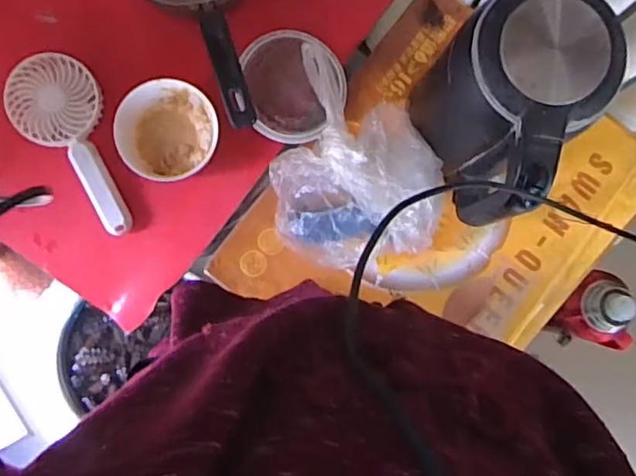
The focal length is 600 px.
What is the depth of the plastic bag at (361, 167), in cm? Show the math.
Endpoints: (315, 46), (317, 263)
Actual size ≈ 23.3 cm
Size in the image = √((317 - 315)² + (263 - 46)²) = 217 px
Depth = focal length × actual size / size in the image = 600 × 23.3 / 217 = 64.4 cm
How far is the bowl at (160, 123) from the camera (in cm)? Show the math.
Endpoints: (113, 130), (219, 130)
Actual size ≈ 11.9 cm
Size in the image = 219 - 113 = 106 px
Depth = focal length × actual size / size in the image = 600 × 11.9 / 106 = 67.4 cm
